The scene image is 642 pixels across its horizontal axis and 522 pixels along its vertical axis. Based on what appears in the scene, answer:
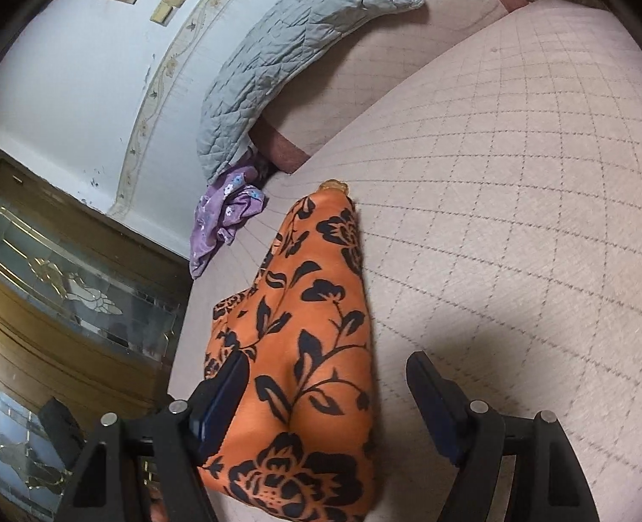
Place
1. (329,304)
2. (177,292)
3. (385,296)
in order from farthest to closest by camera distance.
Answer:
(177,292)
(385,296)
(329,304)

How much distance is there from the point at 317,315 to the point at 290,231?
11.2 centimetres

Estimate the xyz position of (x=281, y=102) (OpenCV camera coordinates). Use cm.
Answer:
(-8.6, -35.4, 50.0)

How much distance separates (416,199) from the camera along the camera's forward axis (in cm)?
22.2

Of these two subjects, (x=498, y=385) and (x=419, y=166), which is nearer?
(x=498, y=385)

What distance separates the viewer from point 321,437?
0.111 meters

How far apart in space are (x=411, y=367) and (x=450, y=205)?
0.143 meters

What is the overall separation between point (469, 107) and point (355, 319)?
0.255 m

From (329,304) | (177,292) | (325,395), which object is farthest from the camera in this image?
(177,292)

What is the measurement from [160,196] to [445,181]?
1.238 metres

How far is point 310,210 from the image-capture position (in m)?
0.243

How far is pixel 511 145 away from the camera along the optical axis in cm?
15.7

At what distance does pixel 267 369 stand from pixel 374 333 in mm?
82

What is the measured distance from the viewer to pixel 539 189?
126 mm

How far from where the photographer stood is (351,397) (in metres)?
0.128

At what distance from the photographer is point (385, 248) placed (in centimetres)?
22.4

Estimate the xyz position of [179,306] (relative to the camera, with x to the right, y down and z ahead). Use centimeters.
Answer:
(-68.6, 20.9, 112.3)

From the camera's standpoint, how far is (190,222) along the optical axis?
1.177 m

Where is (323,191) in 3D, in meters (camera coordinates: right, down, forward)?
(0.003, -0.068, 0.251)

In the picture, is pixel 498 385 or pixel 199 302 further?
pixel 199 302

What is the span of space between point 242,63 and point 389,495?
0.684m

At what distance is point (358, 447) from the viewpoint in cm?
10.7

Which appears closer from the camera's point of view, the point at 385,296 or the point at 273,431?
the point at 273,431
